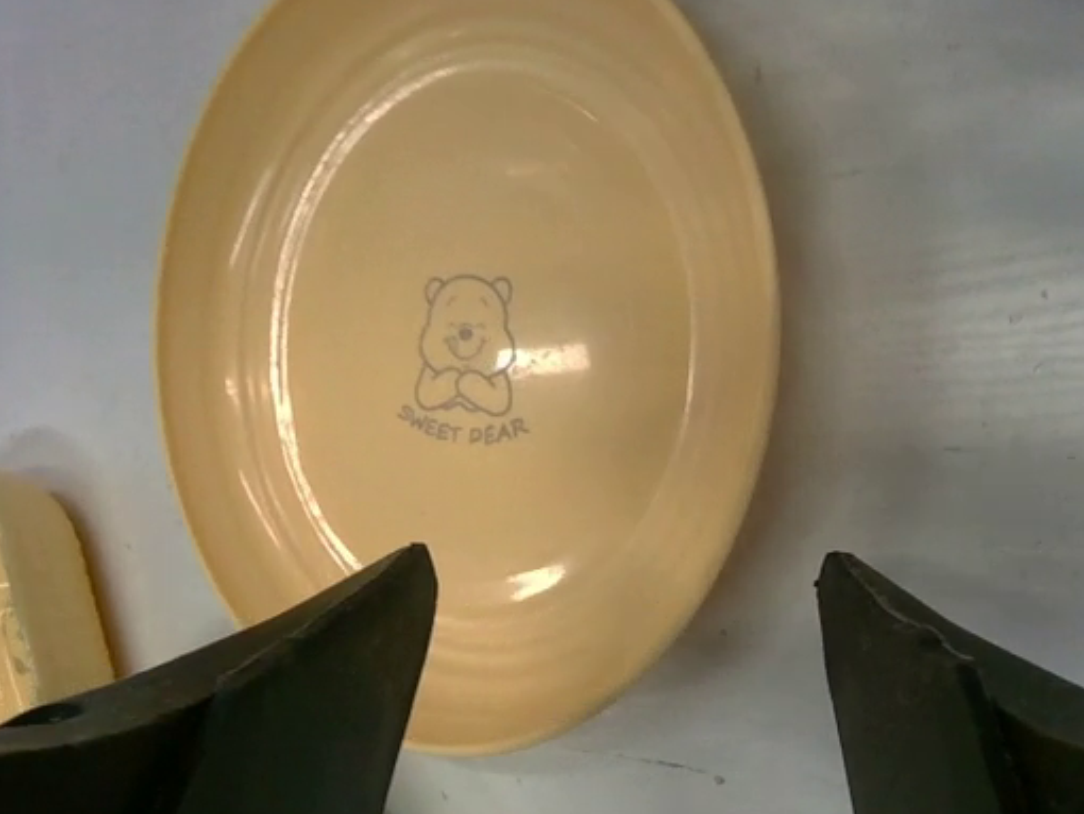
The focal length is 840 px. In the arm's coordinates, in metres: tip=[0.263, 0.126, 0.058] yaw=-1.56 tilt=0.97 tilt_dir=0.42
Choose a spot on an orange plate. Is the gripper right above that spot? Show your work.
Orange plate: pixel (458, 319)
Going straight down, the gripper lands at: (694, 557)
Error right in the image ~ -0.076 m
Error up in the image ~ 0.056 m
Image right, in the arm's axes = (cos(yaw), sin(yaw)) = (cos(-1.56), sin(-1.56)) = (0.011, -1.000)
Image up, in the arm's axes = (-sin(yaw), cos(yaw)) = (1.000, 0.011)
Move = error right * image right + error up * image up = -0.076 * (0.011, -1.000) + 0.056 * (1.000, 0.011) = (0.055, 0.077) m
Goal = tip + move = (0.263, 0.126) + (0.055, 0.077) = (0.318, 0.203) m
Distance to move = sqrt(0.055**2 + 0.077**2) = 0.095 m
Lined up (within 0.02 m)? 0.095 >= 0.02, so no
